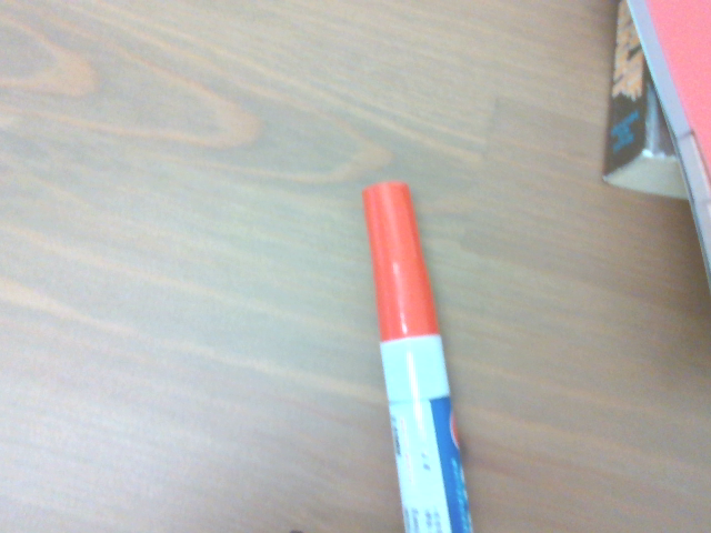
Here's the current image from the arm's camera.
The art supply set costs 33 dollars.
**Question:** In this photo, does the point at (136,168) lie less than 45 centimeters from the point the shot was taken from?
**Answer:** yep

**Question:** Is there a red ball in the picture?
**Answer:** No, there isn't.

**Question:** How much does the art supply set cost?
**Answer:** It costs 33 dollars.

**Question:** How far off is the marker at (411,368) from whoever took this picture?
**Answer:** ~16.8 centimeters

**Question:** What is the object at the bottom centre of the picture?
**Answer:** It is a marker with a red-orange cap.

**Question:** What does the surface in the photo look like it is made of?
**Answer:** It looks like wood, with a visible grain.

